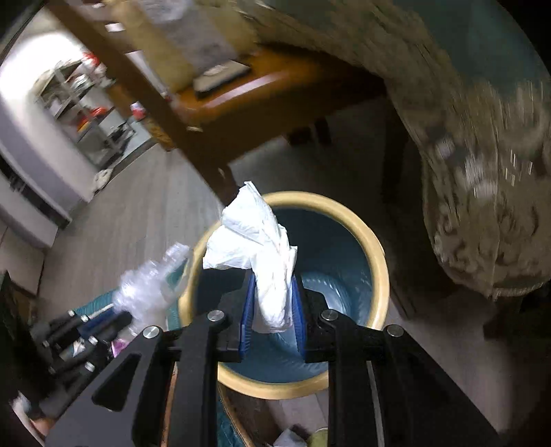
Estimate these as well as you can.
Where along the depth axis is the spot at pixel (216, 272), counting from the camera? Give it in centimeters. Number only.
31.4

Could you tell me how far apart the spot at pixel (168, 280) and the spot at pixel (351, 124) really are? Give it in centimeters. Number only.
83.2

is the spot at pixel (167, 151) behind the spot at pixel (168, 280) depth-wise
Yep

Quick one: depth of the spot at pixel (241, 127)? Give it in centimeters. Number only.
22.7

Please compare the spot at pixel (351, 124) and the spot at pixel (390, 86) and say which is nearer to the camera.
spot at pixel (390, 86)

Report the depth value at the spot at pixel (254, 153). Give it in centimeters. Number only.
81.9

